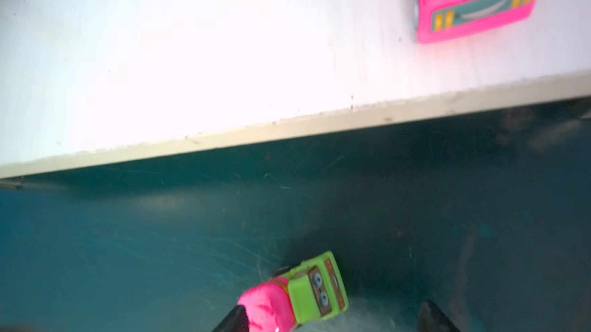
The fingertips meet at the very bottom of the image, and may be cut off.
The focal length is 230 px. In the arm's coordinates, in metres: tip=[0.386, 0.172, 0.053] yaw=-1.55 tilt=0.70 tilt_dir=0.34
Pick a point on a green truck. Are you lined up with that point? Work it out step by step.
Green truck: pixel (296, 301)
Going straight down, the gripper lands at: (336, 299)
Error right in the image: about -0.017 m
Error up in the image: about 0.001 m
Image right, in the arm's axes = (cos(yaw), sin(yaw)) = (cos(-1.55), sin(-1.55)) = (0.021, -1.000)
Image up, in the arm's axes = (-sin(yaw), cos(yaw)) = (1.000, 0.021)
Move = error right * image right + error up * image up = -0.017 * (0.021, -1.000) + 0.001 * (1.000, 0.021) = (0.001, 0.017) m
New position = tip + move = (0.386, 0.172) + (0.001, 0.017) = (0.387, 0.189) m
Distance to move = sqrt(0.001^2 + 0.017^2) = 0.017 m
Lined up (within 0.02 m)? 0.017 < 0.02, so yes
